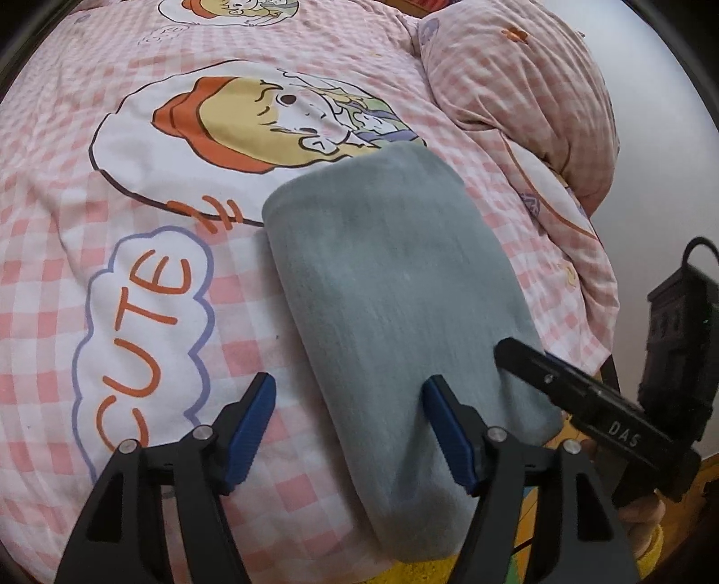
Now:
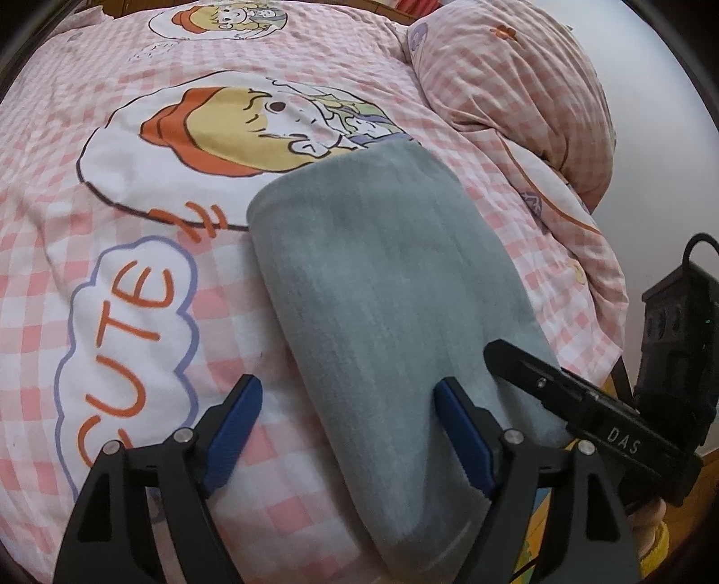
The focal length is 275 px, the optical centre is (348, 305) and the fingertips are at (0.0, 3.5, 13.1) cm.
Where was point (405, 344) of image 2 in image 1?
[406, 335]
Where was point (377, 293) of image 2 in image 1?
[381, 288]
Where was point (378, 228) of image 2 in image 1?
[383, 229]
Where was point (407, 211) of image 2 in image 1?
[411, 213]
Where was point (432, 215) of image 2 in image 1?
[435, 217]
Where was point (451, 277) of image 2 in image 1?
[449, 274]
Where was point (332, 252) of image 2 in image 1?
[340, 251]
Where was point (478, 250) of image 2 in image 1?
[476, 250]
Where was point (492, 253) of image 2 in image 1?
[490, 253]
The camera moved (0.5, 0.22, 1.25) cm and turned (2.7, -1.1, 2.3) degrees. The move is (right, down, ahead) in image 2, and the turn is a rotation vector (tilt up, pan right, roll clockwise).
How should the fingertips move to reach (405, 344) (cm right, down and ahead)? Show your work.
Match in image 1: (406, 335)
Lens distortion: small
Corrected for the turn = (406, 335) rotated by (-2.7, 1.1, -2.3) degrees = (413, 346)
Parallax in x = 413 - 405 = 8 px, too small to triangulate
Depth ≈ 11.0 cm
Right of the camera = (x - centre x) * depth / focal length = (405 - 348) * 11.0 / 275 = 2.3 cm
Down from the camera = (y - centre y) * depth / focal length = (344 - 305) * 11.0 / 275 = 1.6 cm
Offset = (right, down, depth) - fingertips = (2.3, 1.6, 11.0) - (0.0, 3.5, 13.1) = (2.3, -1.9, -2.1) cm
Would the fingertips close on that exact spot? no
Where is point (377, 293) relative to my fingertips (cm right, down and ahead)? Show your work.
Match in image 1: (381, 288)
Lens distortion: small
Corrected for the turn = (381, 288) rotated by (-2.7, 1.1, -2.3) degrees = (386, 300)
Parallax in x = 386 - 377 = 9 px, too small to triangulate
Depth ≈ 11.3 cm
Right of the camera = (x - centre x) * depth / focal length = (377 - 348) * 11.3 / 275 = 1.2 cm
Down from the camera = (y - centre y) * depth / focal length = (293 - 305) * 11.3 / 275 = -0.5 cm
Offset = (right, down, depth) - fingertips = (1.2, -0.5, 11.3) - (0.0, 3.5, 13.1) = (1.2, -4.0, -1.8) cm
Would the fingertips close on that exact spot? no
